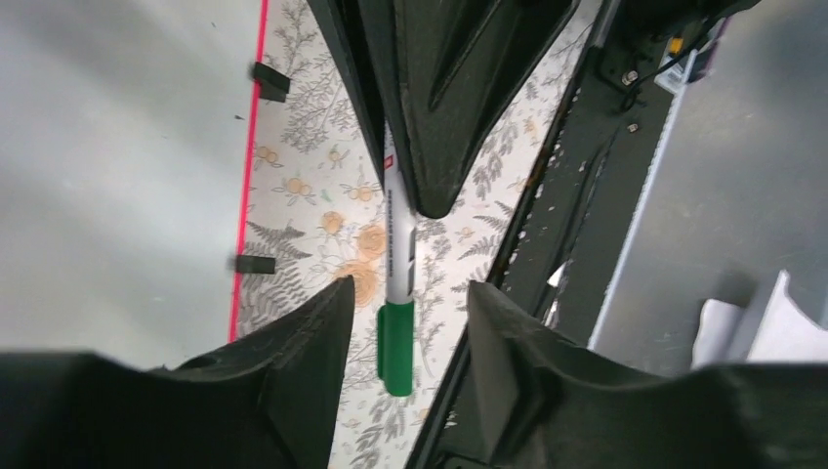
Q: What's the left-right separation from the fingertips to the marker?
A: Estimate: 5 mm to the left.
